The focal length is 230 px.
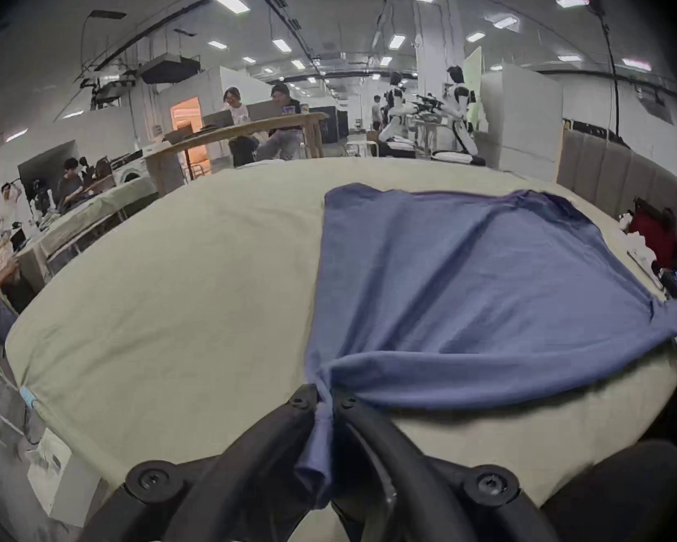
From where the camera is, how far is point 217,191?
66.8cm

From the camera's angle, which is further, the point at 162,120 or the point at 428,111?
the point at 162,120

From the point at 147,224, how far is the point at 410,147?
365.1cm

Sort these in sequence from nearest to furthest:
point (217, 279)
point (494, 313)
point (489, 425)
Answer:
point (489, 425)
point (494, 313)
point (217, 279)

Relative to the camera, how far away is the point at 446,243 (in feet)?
0.796

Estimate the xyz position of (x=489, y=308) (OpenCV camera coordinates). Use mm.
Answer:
(125, 29, 166)

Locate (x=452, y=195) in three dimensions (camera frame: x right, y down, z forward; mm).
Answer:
(235, -157, 437)

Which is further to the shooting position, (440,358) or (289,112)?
(289,112)

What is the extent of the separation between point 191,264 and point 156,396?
0.664 ft

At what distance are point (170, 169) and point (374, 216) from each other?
263.5cm

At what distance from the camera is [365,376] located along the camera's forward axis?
0.389 feet

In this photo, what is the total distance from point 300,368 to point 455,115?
314.7 cm

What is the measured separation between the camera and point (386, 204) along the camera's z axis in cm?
38.3

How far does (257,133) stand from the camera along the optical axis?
2469 millimetres

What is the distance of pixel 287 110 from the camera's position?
5.555 feet

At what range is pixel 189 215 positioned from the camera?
48.1 cm

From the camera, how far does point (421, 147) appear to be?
3.394m

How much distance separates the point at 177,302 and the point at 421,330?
0.246 metres

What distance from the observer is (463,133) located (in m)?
2.401

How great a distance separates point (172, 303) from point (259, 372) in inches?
5.85

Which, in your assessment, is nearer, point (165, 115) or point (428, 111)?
point (428, 111)

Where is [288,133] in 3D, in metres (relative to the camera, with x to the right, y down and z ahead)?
(-0.530, -1.569, 2.330)

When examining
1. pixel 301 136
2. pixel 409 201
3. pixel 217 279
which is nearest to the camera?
pixel 217 279
